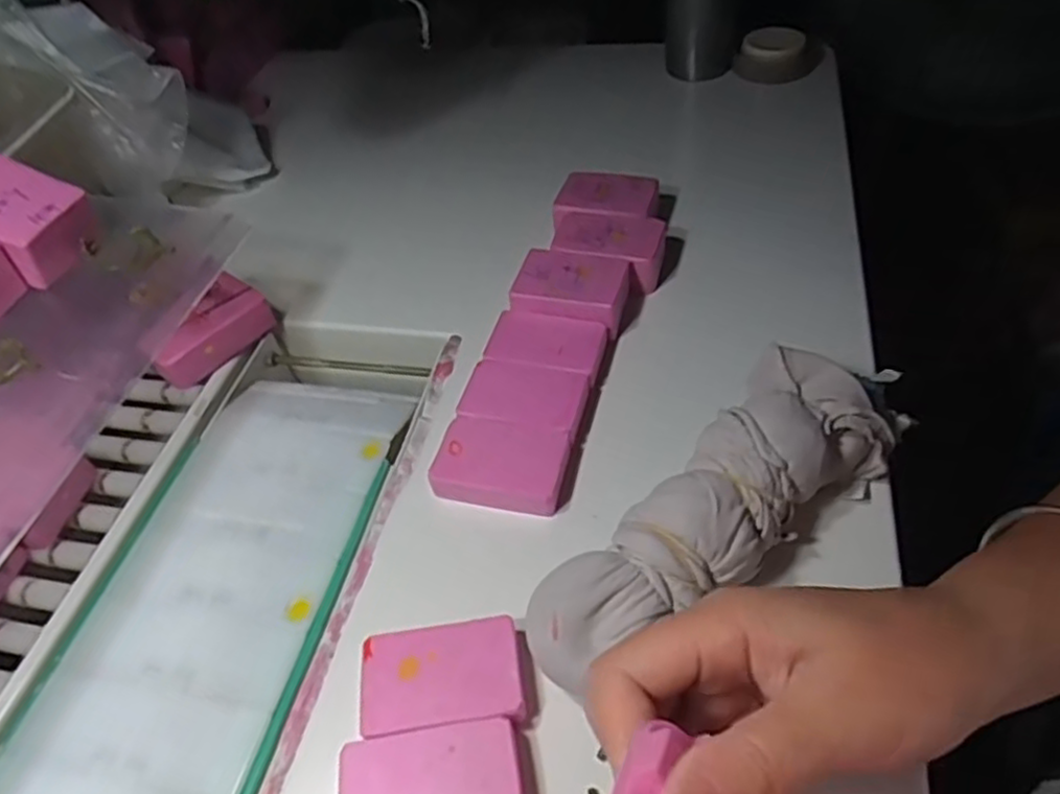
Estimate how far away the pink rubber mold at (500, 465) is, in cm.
39.6
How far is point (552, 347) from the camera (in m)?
0.433
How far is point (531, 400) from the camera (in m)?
0.410
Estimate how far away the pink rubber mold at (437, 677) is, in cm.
32.0
